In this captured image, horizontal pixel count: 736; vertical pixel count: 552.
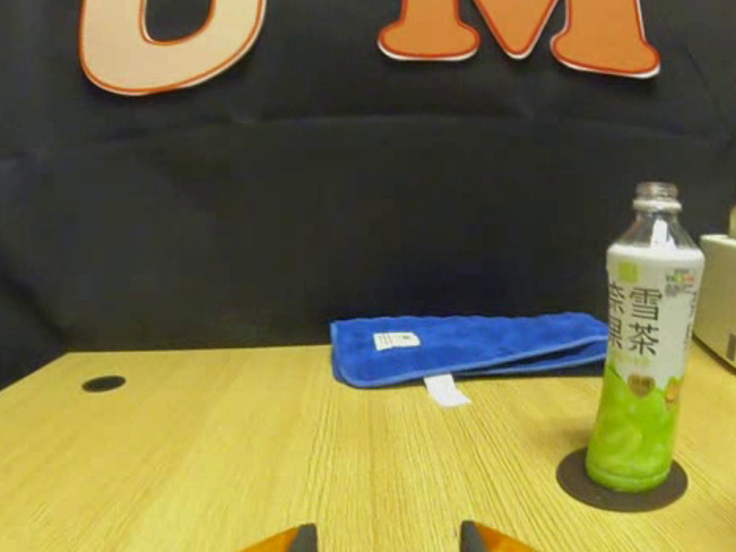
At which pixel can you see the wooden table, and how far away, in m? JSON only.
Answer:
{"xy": [161, 455], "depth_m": 0.393}

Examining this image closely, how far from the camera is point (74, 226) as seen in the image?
62.9 cm

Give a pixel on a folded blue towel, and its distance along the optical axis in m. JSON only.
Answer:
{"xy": [468, 347], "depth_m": 0.580}

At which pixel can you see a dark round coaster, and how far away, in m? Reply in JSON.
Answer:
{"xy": [579, 483], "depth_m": 0.312}

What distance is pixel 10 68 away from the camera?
549 mm

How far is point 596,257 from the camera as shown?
0.63 metres

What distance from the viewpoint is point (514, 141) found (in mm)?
602

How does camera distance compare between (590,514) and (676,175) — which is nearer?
(590,514)

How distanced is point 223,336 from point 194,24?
49.6 cm

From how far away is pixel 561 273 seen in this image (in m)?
0.64

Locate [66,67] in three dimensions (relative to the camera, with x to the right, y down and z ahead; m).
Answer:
(-0.426, -0.349, 0.568)

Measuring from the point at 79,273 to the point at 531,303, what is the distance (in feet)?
2.12

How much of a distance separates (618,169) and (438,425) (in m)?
0.43

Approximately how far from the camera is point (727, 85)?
1.649ft

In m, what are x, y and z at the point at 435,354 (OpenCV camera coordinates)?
(0.079, 0.102, 0.573)

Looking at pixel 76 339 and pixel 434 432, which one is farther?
pixel 76 339

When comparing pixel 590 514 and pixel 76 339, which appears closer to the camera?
pixel 590 514

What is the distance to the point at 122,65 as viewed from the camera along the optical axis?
57.7cm

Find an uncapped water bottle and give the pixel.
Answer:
(646, 360)

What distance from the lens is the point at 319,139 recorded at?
0.61m

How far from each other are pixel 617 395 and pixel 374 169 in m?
0.44
